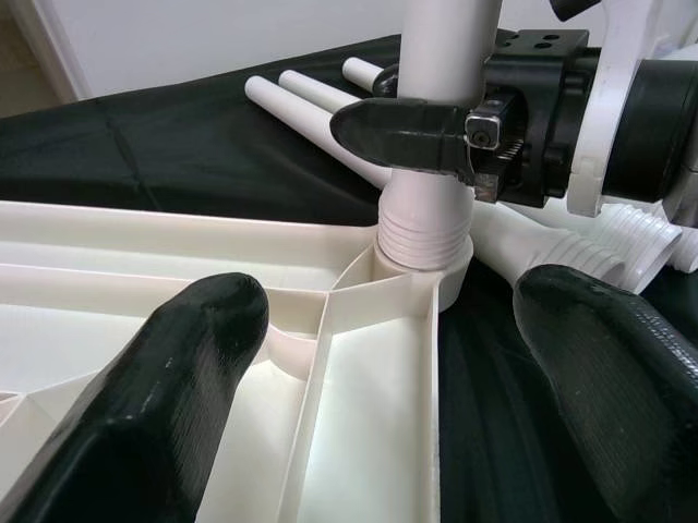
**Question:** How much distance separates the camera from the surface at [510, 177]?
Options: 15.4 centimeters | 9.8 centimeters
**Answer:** 15.4 centimeters

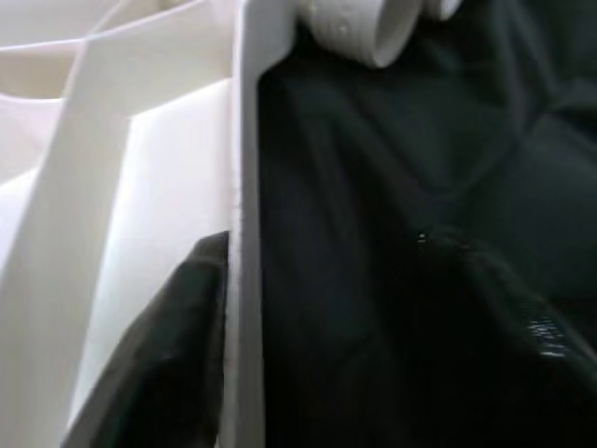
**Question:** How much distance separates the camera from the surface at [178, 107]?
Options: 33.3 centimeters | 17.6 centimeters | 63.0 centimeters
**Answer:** 17.6 centimeters

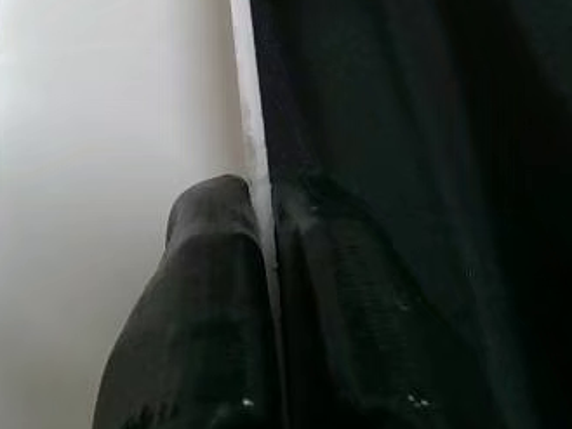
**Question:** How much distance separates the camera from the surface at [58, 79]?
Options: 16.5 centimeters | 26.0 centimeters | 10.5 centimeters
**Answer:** 16.5 centimeters

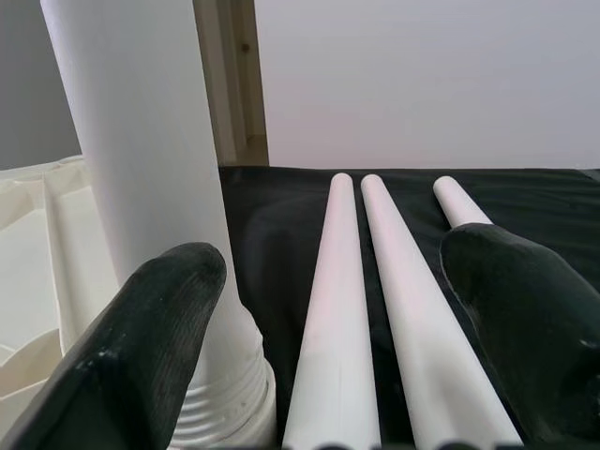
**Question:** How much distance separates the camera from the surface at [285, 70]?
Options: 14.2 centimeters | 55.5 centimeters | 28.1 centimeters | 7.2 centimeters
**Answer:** 55.5 centimeters

